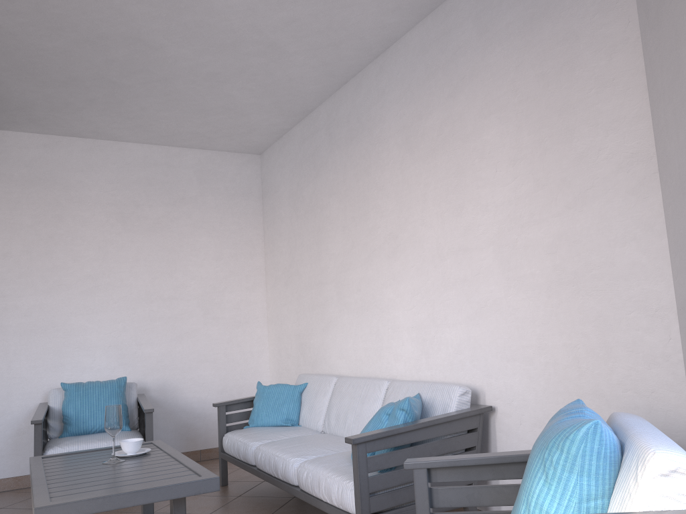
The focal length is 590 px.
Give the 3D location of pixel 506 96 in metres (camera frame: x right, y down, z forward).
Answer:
(0.81, -0.80, 2.96)

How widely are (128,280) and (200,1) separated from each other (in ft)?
9.16

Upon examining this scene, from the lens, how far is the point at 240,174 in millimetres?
5889

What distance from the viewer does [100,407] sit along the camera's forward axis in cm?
454

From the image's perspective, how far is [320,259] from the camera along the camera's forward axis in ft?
15.7

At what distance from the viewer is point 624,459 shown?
4.65 feet

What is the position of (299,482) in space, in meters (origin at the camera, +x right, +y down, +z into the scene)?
(-0.23, 1.18, 3.11)

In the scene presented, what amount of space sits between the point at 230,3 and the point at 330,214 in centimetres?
180

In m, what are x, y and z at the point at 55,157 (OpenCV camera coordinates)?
(-2.47, -0.86, 5.11)

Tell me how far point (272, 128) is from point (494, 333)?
10.1 ft

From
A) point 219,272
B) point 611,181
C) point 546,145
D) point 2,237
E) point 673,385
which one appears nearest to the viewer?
point 673,385

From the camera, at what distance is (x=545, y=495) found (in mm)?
1417

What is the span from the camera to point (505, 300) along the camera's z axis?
2.95 m

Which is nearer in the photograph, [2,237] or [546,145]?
[546,145]

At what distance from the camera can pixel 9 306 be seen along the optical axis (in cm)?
479

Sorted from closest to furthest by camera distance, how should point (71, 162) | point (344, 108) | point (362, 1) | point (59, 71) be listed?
1. point (362, 1)
2. point (59, 71)
3. point (344, 108)
4. point (71, 162)

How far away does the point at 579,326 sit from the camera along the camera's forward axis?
8.39ft

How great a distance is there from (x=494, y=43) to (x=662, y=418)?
76.1 inches

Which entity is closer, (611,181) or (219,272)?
(611,181)

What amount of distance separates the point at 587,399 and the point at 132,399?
11.9ft

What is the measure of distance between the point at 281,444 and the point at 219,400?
203cm

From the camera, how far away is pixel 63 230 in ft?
16.6

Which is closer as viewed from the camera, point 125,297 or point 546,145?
point 546,145
